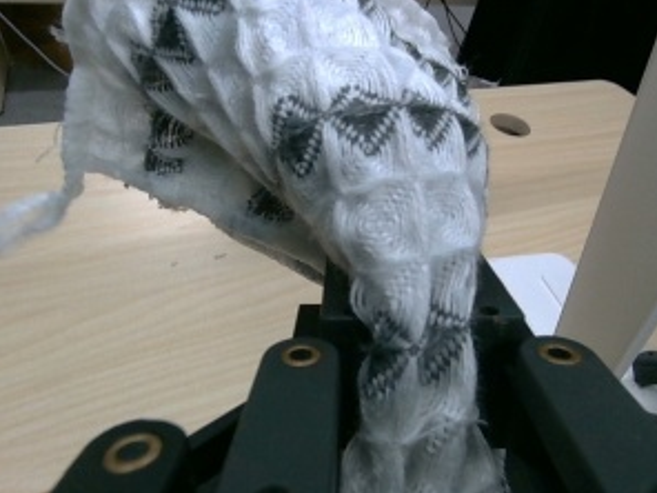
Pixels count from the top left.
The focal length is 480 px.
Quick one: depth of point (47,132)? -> 17.8 inches
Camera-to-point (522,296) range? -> 13.6 inches
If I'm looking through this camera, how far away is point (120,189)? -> 16.0 inches
